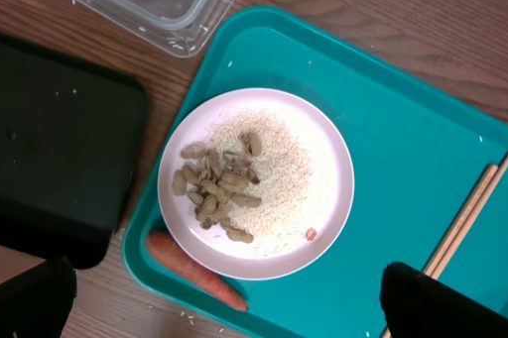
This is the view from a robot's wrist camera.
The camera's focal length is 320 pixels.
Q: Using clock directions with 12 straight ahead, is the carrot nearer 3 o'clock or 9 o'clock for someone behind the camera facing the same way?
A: 9 o'clock
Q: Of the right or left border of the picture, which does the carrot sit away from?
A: Right
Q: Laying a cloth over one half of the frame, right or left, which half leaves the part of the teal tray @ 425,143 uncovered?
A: Left
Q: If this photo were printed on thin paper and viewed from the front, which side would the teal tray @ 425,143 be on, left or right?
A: Right
